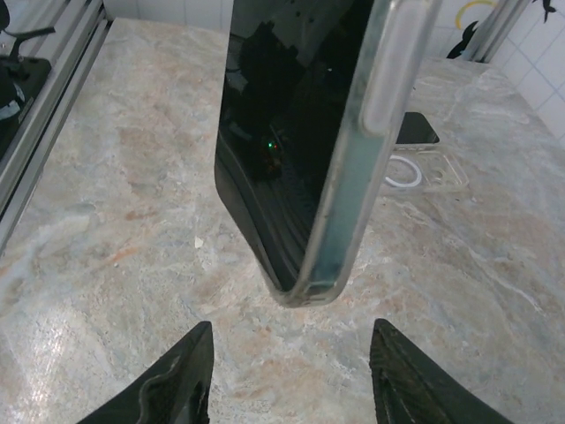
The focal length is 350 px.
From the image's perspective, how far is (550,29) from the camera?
1.898 ft

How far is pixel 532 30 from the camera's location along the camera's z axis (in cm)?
61.0

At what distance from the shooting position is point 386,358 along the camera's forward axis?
0.079 m

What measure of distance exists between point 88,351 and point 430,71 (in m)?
0.647

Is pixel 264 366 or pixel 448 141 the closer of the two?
pixel 264 366

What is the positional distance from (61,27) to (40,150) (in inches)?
10.32

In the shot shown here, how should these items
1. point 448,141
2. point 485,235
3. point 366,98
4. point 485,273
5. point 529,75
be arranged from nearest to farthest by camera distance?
point 366,98 < point 485,273 < point 485,235 < point 448,141 < point 529,75

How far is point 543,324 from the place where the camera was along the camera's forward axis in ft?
1.103

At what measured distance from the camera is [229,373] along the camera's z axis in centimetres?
26.5

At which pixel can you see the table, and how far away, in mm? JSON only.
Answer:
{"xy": [115, 222], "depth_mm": 328}

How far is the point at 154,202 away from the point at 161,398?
0.313 metres

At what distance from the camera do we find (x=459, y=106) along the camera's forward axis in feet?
1.821

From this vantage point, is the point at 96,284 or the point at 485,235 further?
the point at 485,235

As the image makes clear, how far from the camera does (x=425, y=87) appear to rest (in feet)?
1.885

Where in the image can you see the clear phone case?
[354, 177]

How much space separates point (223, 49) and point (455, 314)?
49.1 centimetres

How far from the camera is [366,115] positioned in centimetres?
6.2

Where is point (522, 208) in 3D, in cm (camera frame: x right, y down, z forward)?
(29.9, -0.6, 43.4)

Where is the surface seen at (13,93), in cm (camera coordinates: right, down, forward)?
(-30.8, -13.5, 38.7)
